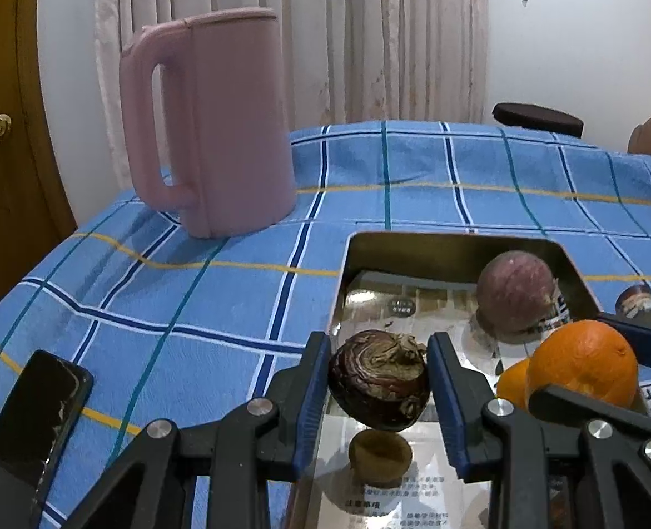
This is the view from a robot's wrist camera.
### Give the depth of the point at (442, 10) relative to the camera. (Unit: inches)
about 60 inches

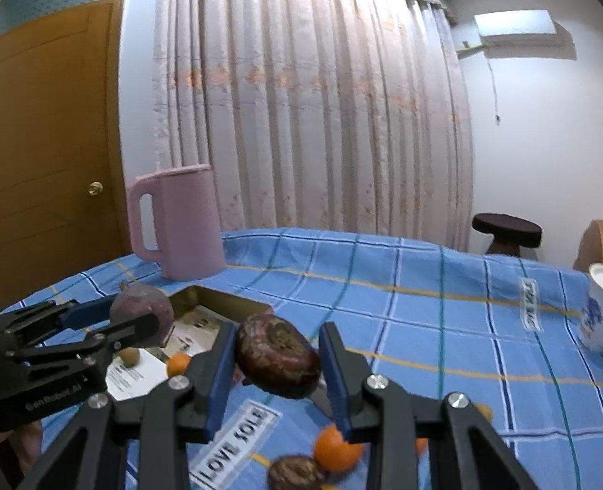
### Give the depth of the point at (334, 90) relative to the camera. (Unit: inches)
about 51 inches

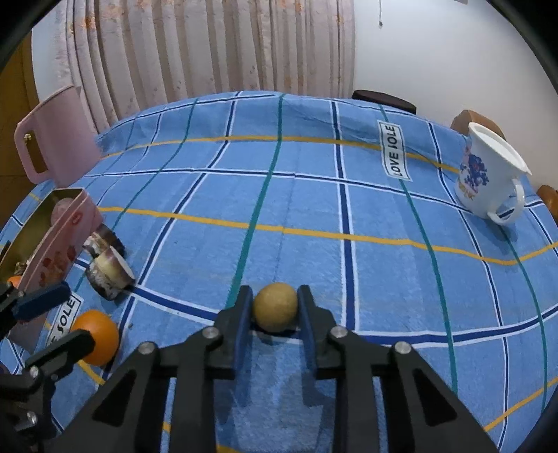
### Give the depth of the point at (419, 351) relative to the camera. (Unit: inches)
about 4 inches

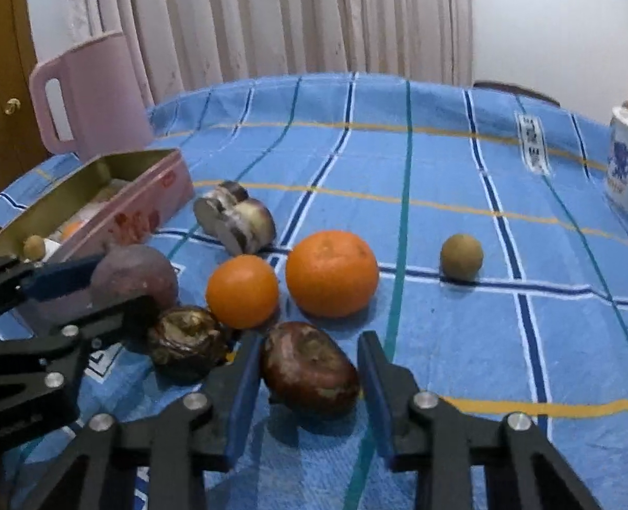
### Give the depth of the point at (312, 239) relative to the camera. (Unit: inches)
about 6 inches

